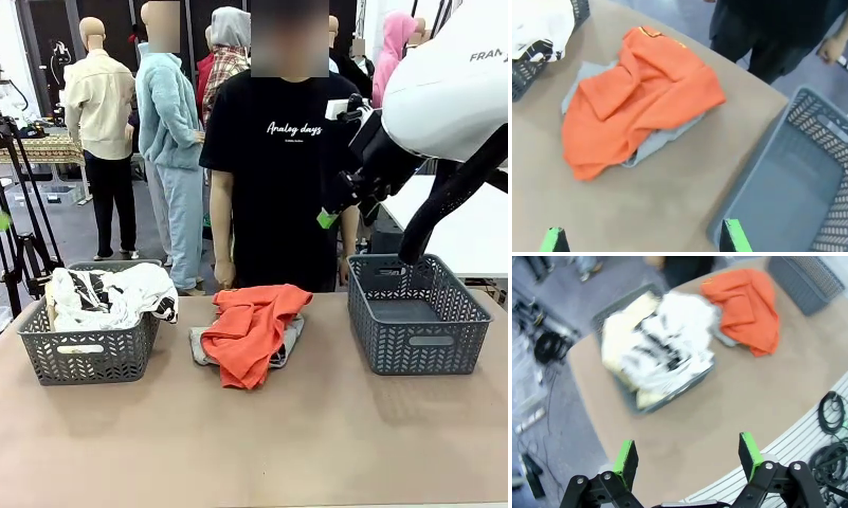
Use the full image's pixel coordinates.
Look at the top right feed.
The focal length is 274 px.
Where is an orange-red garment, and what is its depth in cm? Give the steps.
Location: (641, 93)
Opposite edges: (563, 150), (694, 53)
Apparent span = sqrt((694 - 563)**2 + (150 - 53)**2) = 163 px
Real span ~ 29.1 cm
Distance from the camera = focal length * real span / apparent span = 274 * 29.1 / 163 = 48.9 cm
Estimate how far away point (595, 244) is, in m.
0.47
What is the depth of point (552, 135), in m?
0.51
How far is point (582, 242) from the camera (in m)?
0.47
